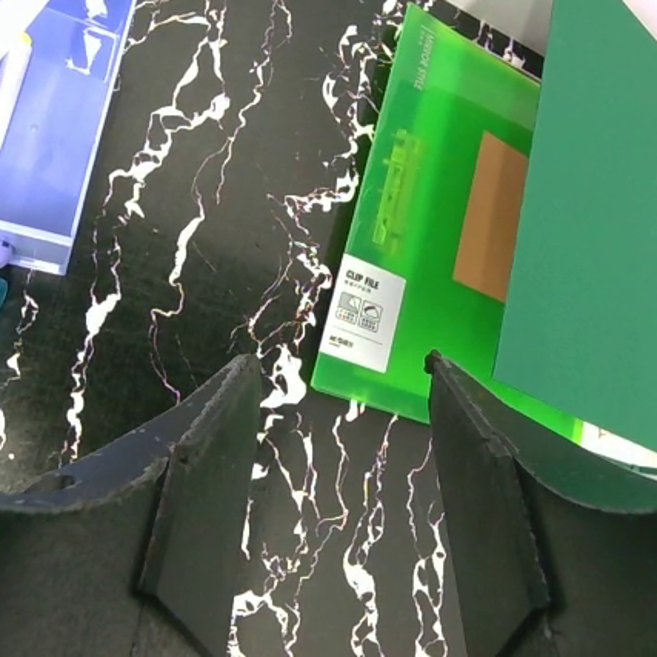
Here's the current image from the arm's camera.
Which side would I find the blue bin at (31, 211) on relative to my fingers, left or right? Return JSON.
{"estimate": "left"}
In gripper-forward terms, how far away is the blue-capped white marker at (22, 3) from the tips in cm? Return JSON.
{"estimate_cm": 17.0}
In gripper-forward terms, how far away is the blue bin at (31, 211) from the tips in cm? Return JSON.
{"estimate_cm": 18.1}
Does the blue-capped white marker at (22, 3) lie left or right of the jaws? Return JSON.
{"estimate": "left"}
